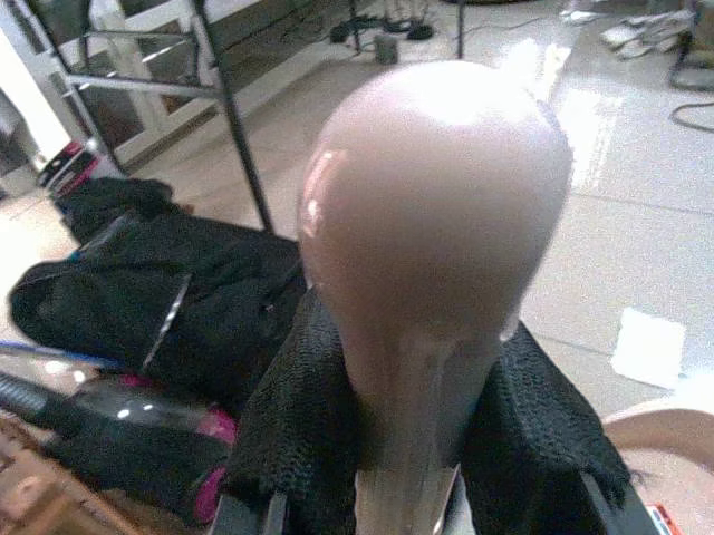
1. Tell me how far into the scene point (667, 310) sits, measured from the camera.
A: 1569 millimeters
B: 912 millimeters
C: 2699 millimeters
B
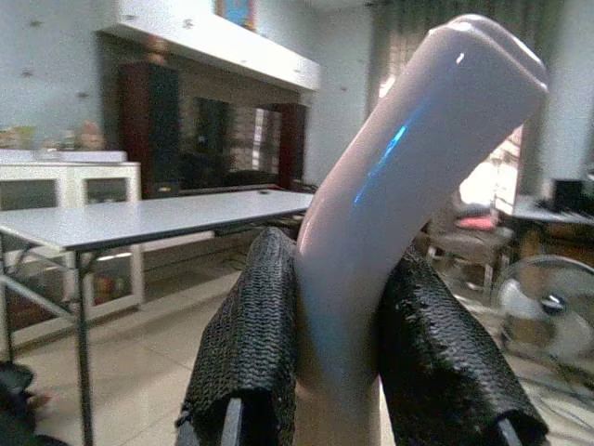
2. Tell me how far into the scene the dustpan handle @ (409, 167) sits, measured from the camera.
A: 27 millimeters
B: 69 millimeters
C: 43 millimeters
D: 111 millimeters
B
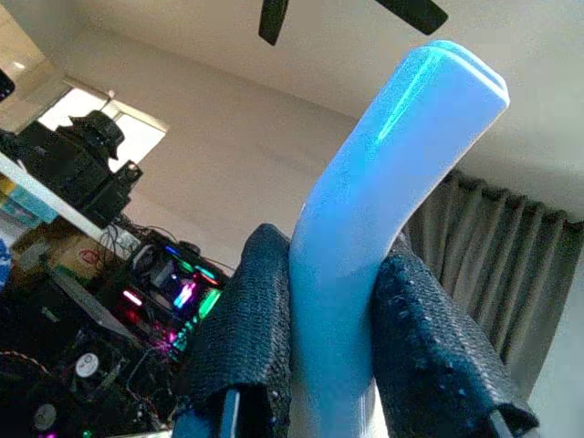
3. Tell me how far into the scene point (337, 215) sits, measured from the camera.
A: 78 millimeters
B: 146 millimeters
C: 22 millimeters
D: 41 millimeters
A
